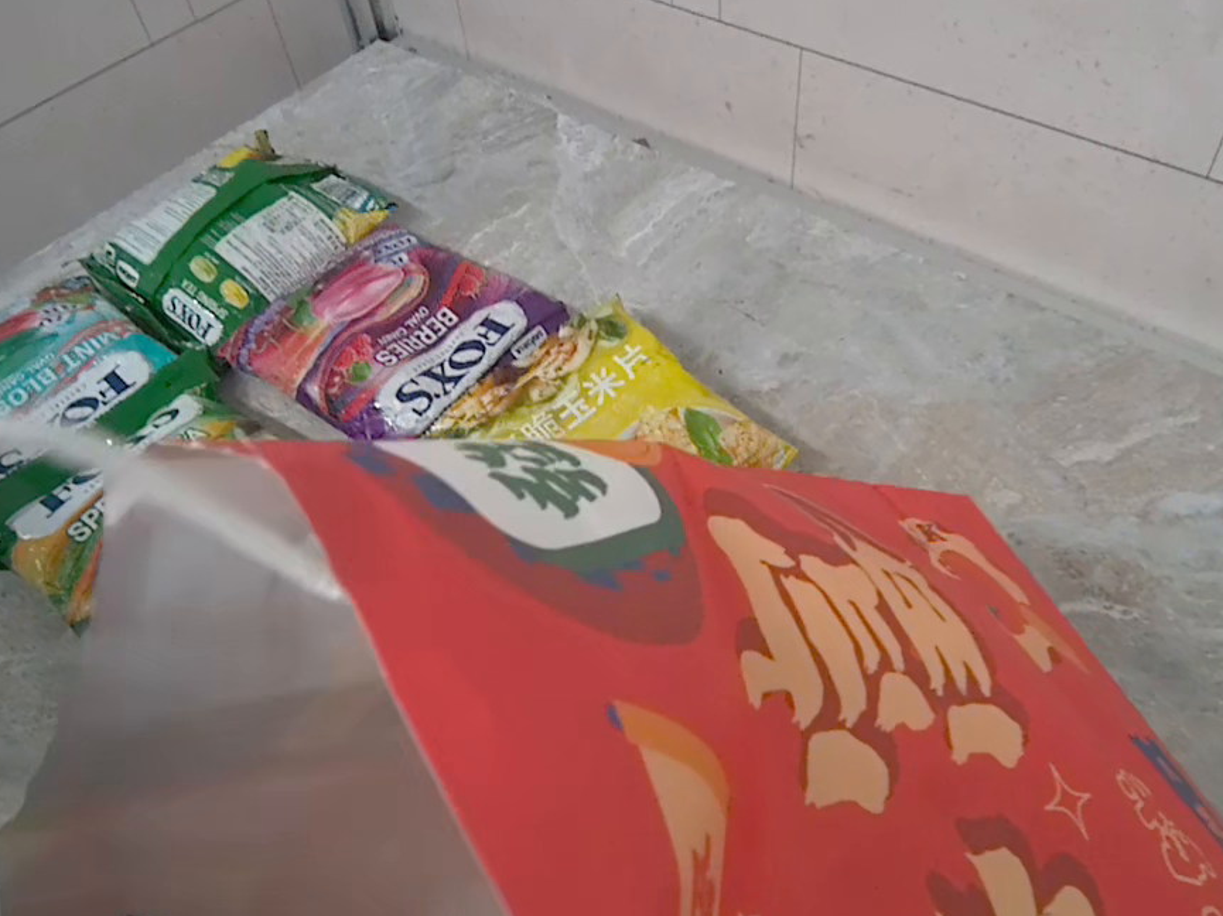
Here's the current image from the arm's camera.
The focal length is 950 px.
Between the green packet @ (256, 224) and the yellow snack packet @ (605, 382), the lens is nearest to the yellow snack packet.
